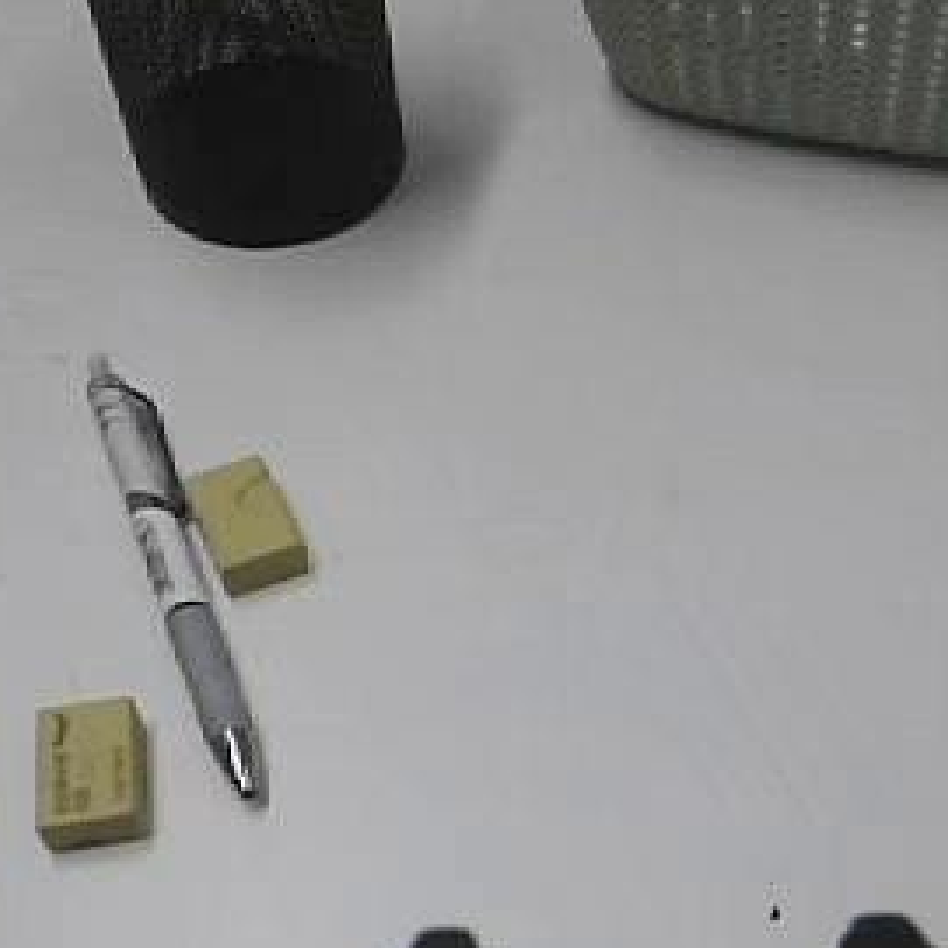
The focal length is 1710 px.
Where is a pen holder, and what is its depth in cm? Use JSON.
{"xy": [246, 36], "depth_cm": 43.1}
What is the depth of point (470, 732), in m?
0.39
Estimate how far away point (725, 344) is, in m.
0.46
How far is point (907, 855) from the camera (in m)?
0.37
